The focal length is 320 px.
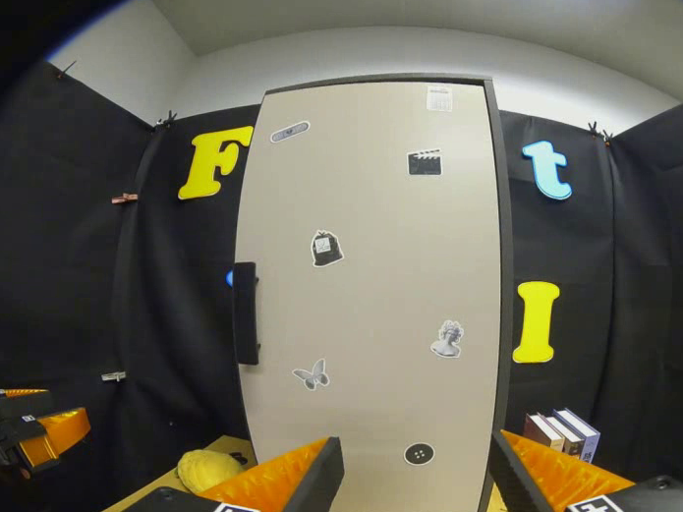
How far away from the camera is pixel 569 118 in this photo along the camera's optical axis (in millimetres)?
928

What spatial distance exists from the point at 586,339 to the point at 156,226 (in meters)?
1.497

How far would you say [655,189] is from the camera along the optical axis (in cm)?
59.2

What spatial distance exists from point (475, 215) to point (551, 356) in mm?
779

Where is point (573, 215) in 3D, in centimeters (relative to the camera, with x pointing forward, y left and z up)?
(83.6, -75.2, 18.4)

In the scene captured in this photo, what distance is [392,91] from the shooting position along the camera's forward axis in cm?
41.4

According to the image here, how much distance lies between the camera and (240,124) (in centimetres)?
102.6

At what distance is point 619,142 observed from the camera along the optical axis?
2.510 ft

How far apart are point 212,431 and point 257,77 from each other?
153.6 cm

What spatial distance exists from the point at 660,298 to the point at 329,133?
0.991m

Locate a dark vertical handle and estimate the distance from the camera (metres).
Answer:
(246, 312), 0.384 metres

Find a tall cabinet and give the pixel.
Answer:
[375,300]

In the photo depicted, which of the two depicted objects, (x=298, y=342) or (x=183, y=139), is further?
(x=183, y=139)

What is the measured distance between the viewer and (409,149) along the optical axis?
1.292 feet

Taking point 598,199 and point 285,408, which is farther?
point 598,199

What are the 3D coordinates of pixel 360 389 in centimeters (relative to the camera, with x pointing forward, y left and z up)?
(35.8, -1.8, -18.6)

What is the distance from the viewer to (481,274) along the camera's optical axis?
1.142 feet

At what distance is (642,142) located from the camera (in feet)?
2.058

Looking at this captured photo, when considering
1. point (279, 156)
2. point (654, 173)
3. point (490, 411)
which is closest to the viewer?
point (490, 411)
